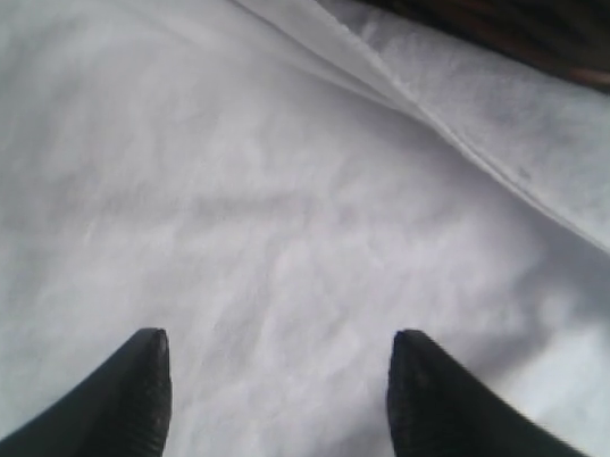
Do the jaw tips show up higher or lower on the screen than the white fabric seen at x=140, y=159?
lower
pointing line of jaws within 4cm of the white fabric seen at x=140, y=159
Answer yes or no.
no
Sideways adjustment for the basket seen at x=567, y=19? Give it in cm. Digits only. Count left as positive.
-7.2
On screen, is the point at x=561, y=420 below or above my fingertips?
below
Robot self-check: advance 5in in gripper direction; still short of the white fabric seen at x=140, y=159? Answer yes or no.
no
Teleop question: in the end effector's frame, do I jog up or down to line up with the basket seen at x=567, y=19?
up
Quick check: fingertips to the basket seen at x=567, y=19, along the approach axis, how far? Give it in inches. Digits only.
1.7
